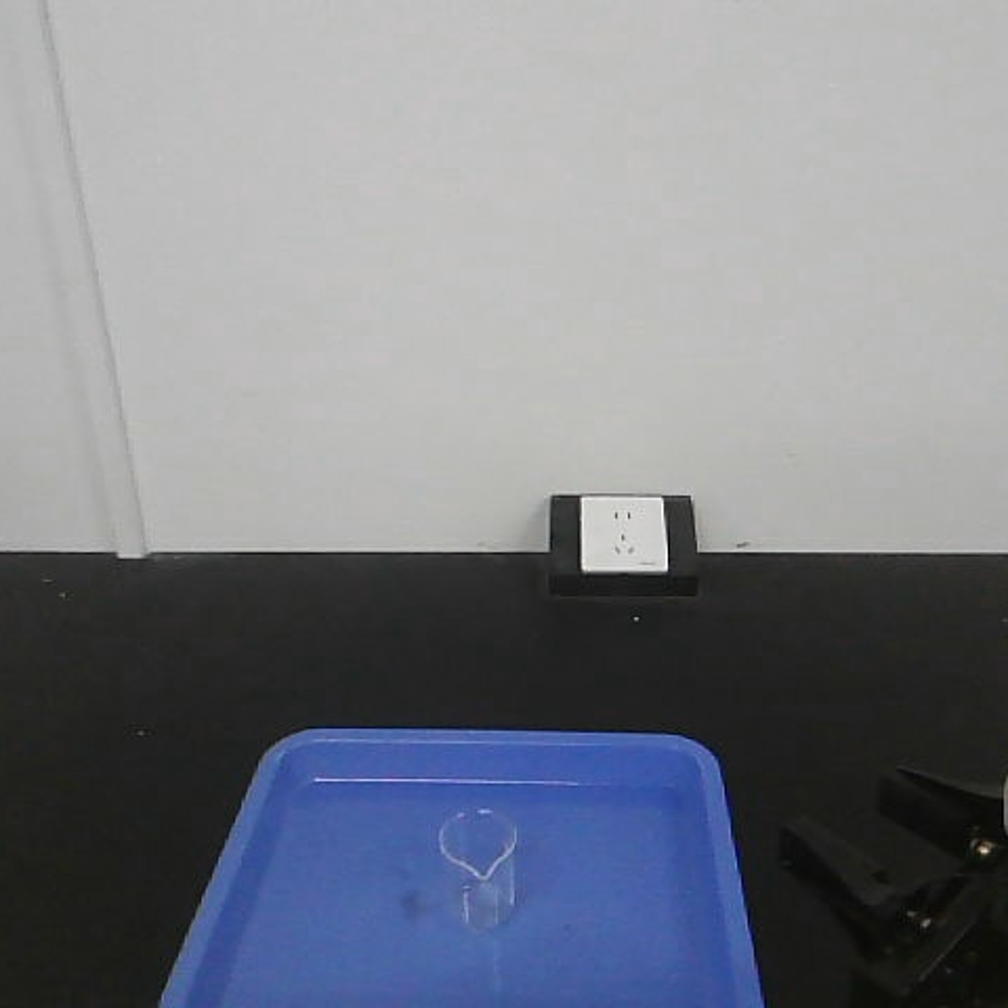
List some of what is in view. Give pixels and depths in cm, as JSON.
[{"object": "blue plastic tray", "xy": [343, 841], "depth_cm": 72.5}]
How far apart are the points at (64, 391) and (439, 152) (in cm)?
44.0
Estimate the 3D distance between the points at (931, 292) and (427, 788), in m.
0.655
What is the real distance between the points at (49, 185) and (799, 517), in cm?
78.2
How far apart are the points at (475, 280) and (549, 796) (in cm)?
47.9
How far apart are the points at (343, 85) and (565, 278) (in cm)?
25.8
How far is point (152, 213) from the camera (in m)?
0.955
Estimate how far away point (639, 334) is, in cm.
99.6
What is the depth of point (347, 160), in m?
0.930
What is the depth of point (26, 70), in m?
0.887
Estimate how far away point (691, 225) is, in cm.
95.4
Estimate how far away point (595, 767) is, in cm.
76.7
